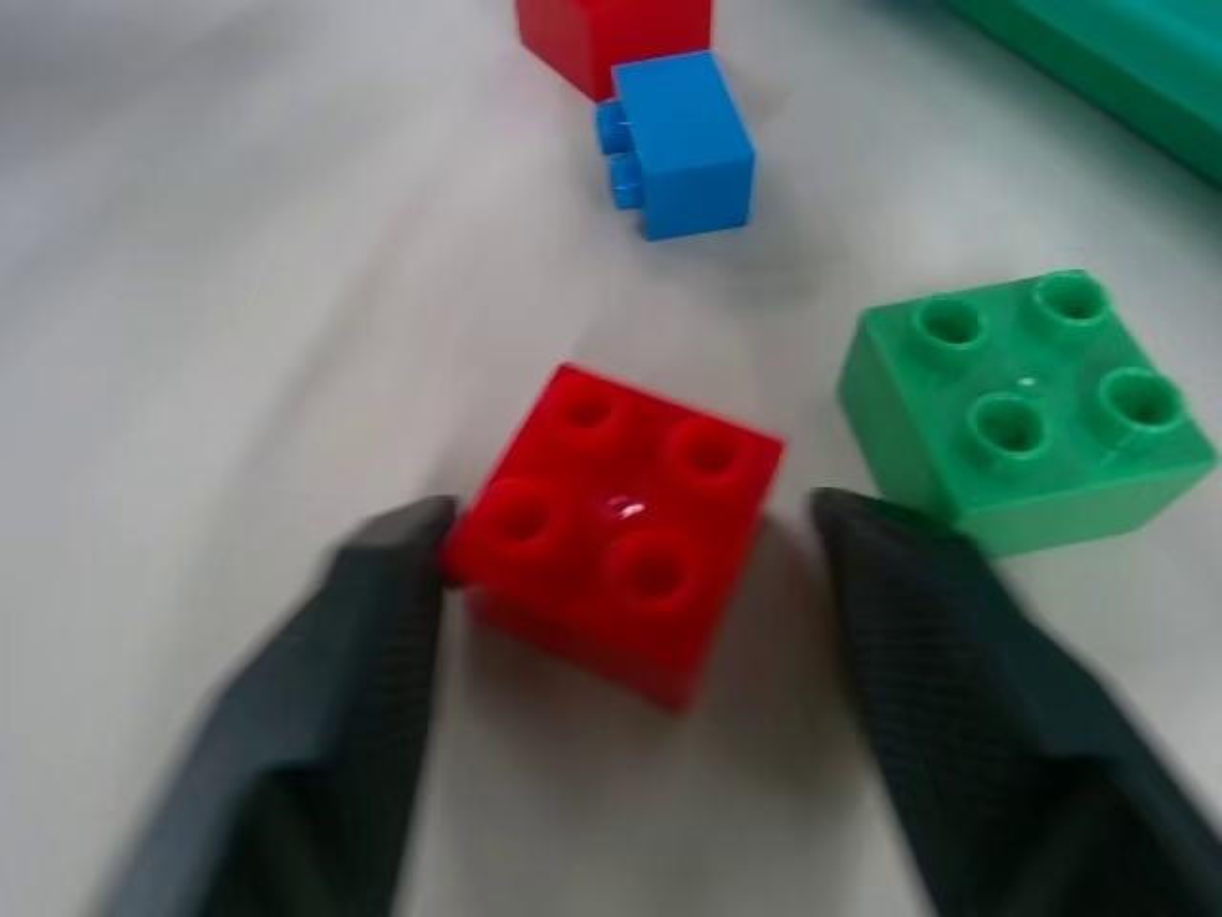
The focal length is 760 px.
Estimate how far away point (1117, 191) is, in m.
0.135
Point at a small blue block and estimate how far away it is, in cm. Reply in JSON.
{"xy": [673, 134], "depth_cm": 12.8}
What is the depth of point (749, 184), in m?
0.130
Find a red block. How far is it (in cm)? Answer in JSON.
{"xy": [604, 539], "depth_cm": 8.8}
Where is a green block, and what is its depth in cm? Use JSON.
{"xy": [1007, 409], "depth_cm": 9.0}
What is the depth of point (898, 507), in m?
0.097
